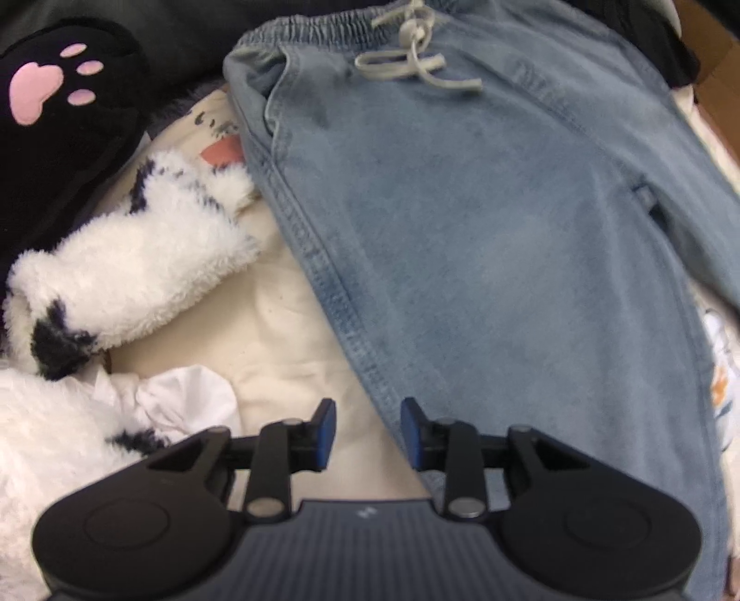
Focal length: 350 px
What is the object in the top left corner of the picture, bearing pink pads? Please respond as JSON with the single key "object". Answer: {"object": "black plush item shaped like an animal's paw"}
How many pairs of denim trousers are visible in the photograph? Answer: One pair
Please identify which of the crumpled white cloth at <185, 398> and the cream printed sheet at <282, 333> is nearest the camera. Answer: crumpled white cloth
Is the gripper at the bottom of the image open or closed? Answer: The gripper is open.
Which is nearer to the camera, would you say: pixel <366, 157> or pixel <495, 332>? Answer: pixel <495, 332>
